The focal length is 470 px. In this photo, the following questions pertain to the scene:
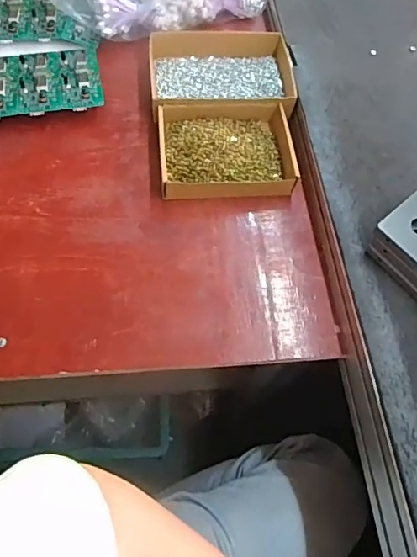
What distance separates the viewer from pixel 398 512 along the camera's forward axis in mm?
459

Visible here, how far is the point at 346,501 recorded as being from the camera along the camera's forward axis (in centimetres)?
70.5

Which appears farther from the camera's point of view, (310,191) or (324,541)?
(324,541)

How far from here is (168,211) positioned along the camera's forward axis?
0.591 metres

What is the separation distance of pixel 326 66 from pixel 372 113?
0.105 metres

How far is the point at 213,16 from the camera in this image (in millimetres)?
714

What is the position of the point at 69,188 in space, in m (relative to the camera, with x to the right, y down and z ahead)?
(-0.180, -0.120, 0.591)

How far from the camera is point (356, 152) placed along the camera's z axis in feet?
1.935

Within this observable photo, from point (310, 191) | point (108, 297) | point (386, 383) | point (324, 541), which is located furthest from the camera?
point (324, 541)

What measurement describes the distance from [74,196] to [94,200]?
2.6 cm

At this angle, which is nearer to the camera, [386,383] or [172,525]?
[172,525]

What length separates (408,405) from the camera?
47.0 cm

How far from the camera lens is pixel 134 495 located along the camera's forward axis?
36.2 centimetres

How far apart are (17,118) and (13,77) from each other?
0.066 m

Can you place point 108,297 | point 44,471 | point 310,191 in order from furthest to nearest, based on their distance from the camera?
point 310,191 → point 108,297 → point 44,471

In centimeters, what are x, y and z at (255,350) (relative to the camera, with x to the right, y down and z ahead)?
(5.0, 7.0, 53.3)

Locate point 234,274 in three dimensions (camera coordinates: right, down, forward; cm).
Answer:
(3.0, -1.1, 56.3)

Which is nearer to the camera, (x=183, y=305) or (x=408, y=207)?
(x=408, y=207)

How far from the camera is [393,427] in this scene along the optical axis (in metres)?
0.464

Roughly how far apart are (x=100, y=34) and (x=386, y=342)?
0.581m

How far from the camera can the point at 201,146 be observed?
59.1cm

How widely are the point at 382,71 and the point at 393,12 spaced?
15.5 cm

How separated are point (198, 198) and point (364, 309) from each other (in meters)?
0.237
